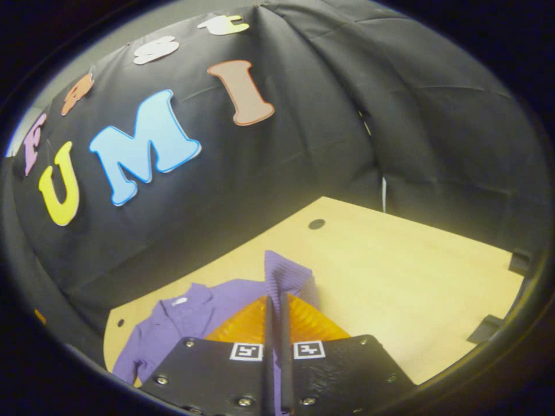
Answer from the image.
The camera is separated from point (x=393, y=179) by 63 cm.
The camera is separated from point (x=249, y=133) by 54 cm.
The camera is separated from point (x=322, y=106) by 56 cm.
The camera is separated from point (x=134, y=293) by 47 cm.
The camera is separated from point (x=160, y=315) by 36 cm.
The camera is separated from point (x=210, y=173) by 52 cm.
